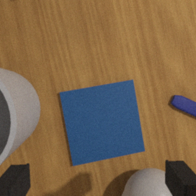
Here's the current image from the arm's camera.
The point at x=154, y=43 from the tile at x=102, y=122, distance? 8.4cm
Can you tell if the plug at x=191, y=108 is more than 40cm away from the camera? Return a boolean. false
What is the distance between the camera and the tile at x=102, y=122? 20.6cm
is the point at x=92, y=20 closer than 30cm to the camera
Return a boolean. true
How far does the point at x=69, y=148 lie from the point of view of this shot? 20.8cm
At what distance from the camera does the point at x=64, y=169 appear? 20.9cm
